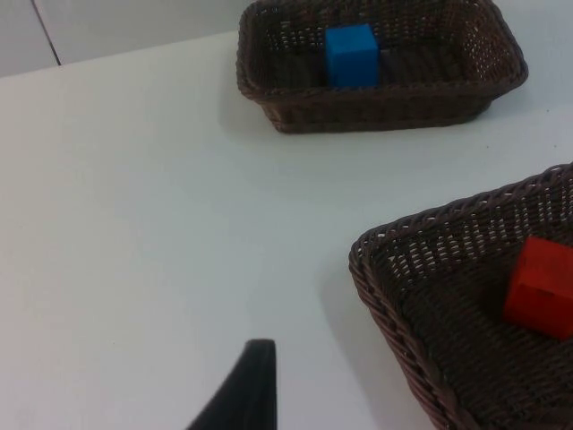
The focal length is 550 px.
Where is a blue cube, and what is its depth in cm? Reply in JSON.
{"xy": [353, 54], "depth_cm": 58.6}
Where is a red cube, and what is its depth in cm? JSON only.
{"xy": [540, 297], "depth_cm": 39.8}
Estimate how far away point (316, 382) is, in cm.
41.9
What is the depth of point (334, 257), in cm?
49.5
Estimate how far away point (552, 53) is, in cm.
68.3
